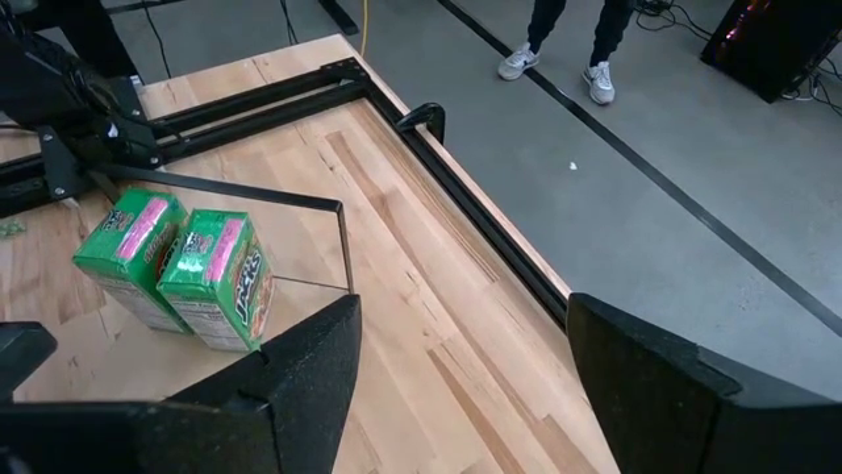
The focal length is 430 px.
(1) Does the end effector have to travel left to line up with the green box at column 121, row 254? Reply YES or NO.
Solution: YES
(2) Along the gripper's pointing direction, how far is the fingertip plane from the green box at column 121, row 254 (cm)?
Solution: about 18.2cm
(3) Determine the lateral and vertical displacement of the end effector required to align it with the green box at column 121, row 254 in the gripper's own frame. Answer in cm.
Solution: left: 23.0cm; down: 6.2cm
